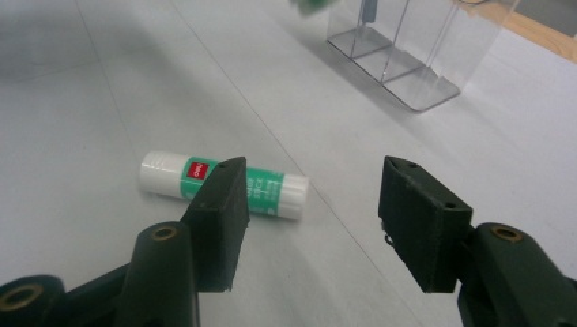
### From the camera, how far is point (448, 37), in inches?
7.3 in

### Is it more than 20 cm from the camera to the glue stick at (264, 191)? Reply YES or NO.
NO

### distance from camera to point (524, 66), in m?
0.281 m

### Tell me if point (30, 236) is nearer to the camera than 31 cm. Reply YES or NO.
YES

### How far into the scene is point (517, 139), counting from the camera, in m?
0.222 m

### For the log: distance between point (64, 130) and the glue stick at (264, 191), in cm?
16.3 cm

